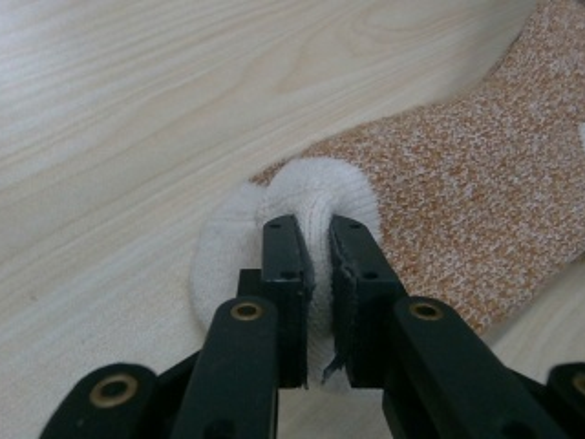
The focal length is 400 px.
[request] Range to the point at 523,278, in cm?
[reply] ~12.5 centimetres
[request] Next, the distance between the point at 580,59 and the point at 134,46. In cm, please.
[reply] ~22.5 centimetres
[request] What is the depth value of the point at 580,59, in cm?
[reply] ~20.3 centimetres
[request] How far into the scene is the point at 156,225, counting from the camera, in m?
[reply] ~0.153 metres
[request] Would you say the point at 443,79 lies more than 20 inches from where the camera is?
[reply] No
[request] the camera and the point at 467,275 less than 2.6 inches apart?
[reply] No
